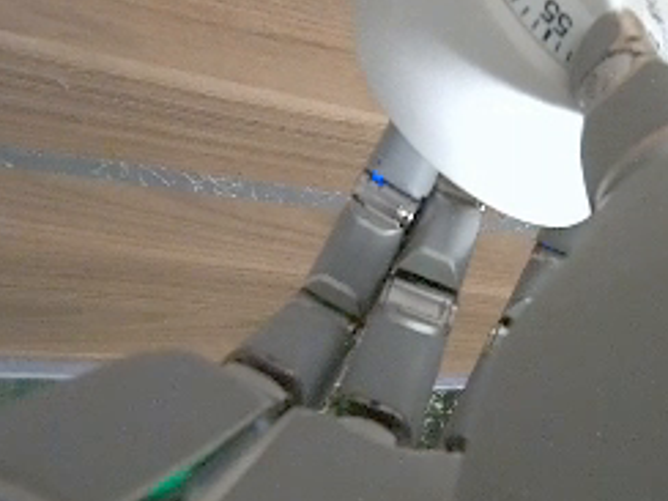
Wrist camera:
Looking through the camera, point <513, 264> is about 0.53 m away.
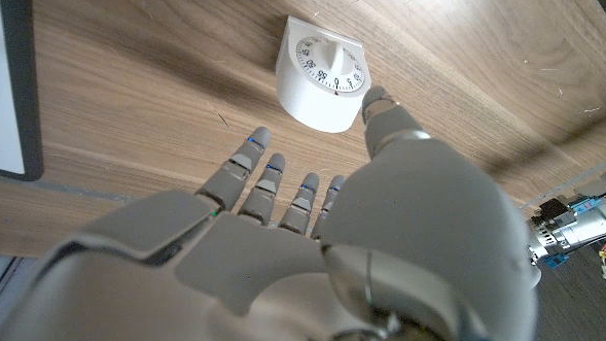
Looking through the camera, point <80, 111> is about 0.26 m away.
